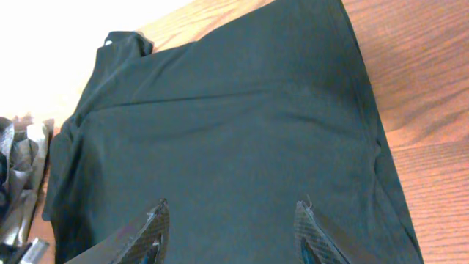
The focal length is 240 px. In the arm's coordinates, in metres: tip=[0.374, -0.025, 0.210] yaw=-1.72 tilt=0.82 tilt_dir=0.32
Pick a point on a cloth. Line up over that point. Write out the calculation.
Cloth: pixel (225, 125)
Where the gripper would land: (312, 206)
Offset right in the image ≈ -0.118 m
Offset up in the image ≈ 0.117 m
Image right, in the arm's axes = (cos(yaw), sin(yaw)) = (cos(-1.72), sin(-1.72)) = (-0.149, -0.989)
Image up, in the arm's axes = (-sin(yaw), cos(yaw)) = (0.989, -0.149)
Move = offset right · image right + offset up · image up = -0.118 · (-0.149, -0.989) + 0.117 · (0.989, -0.149) = (0.133, 0.099) m
New position = tip + move = (0.374, -0.025) + (0.133, 0.099) = (0.507, 0.074) m
Distance to move = √(0.133² + 0.099²) = 0.166 m
Already lined up (within 0.02 m)? 0.166 ≥ 0.02, so no
